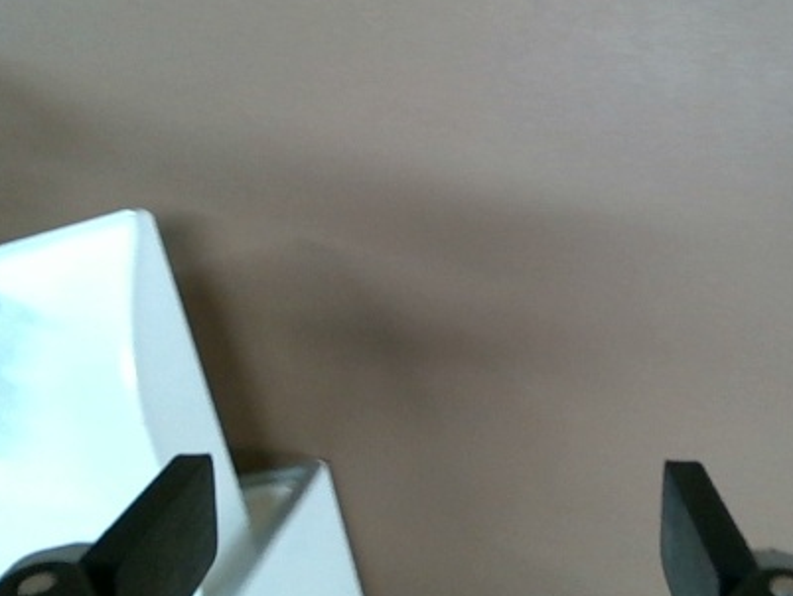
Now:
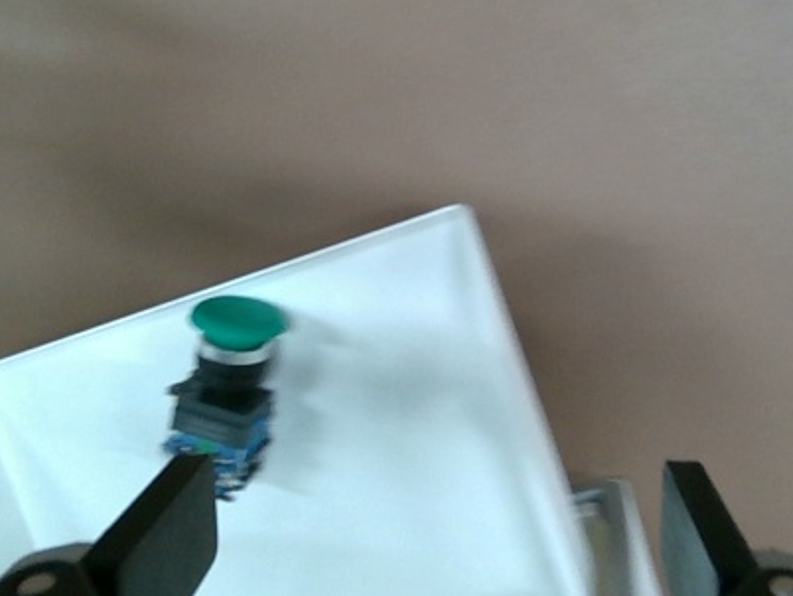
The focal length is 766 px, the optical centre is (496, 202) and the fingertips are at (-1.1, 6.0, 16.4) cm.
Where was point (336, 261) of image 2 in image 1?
[31, 251]
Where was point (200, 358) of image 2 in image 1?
out of view
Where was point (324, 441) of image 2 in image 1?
[17, 409]
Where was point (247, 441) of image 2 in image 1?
out of view
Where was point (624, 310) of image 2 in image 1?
[329, 309]
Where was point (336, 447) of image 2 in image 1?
[30, 415]
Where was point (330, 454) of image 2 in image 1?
[24, 422]
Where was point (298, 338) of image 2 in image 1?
[0, 317]
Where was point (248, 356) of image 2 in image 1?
out of view
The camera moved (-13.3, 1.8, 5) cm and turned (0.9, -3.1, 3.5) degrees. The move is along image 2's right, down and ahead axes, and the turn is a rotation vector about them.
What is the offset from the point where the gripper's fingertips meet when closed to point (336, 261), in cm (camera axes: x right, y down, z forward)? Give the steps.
In image 1: (31, 251)
Lens distortion: small
With the camera's turn undone = (31, 251) rotated by (-0.9, 3.1, -3.5) degrees = (89, 288)
Shift in x = 89 − 336 = -247 px
Pixels from centre = 89 − 496 = -407 px
Depth = (focal length × move right − pixels from centre × move ahead) / shift = (766 × (-13.3) − (-407) × 5) / (-247) = (-10187.8 − (-2035)) / (-247) = -8152.8 / (-247) = 33.0 cm
Right of the camera = (x − centre x) × depth / focal length = (336 − 496) × 33.0 / 766 = -6.9 cm
Down from the camera = (y − centre y) × depth / focal length = (261 − 202) × 33.0 / 766 = 2.5 cm
Offset = (right, down, depth) − fingertips = (-6.9, 2.5, 33.0) − (-1.1, 6.0, 16.4) = (-5.8, -3.5, 16.6) cm
Is that point where the fingertips would close? no
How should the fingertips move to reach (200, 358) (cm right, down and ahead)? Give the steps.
In image 1: out of view, so can't triangulate
Depth ≈ 31.0 cm
Right of the camera = (x − centre x) × depth / focal length = (200 − 496) × 31.0 / 766 = -12.0 cm
Down from the camera = (y − centre y) × depth / focal length = (358 − 202) × 31.0 / 766 = 6.3 cm
Offset = (right, down, depth) − fingertips = (-12.0, 6.3, 31.0) − (-1.1, 6.0, 16.4) = (-10.9, 0.3, 14.6) cm
Is that point where the fingertips would close? no
